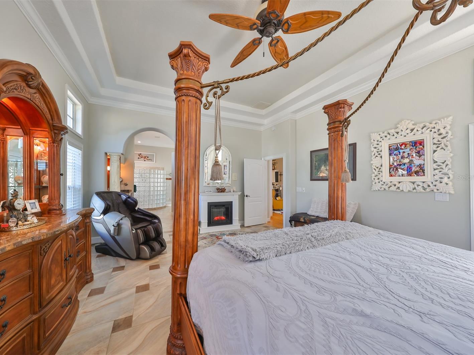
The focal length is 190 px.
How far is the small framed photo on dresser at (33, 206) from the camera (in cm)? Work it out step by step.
Endpoints: (25, 207), (39, 205)
True size ≈ 11.3 cm
Size in pixels = sqrt((39 - 25)^2 + (207 - 205)^2) = 14 px
Distance = focal length * true size / size in pixels = 190 * 11.3 / 14 = 153.4 cm
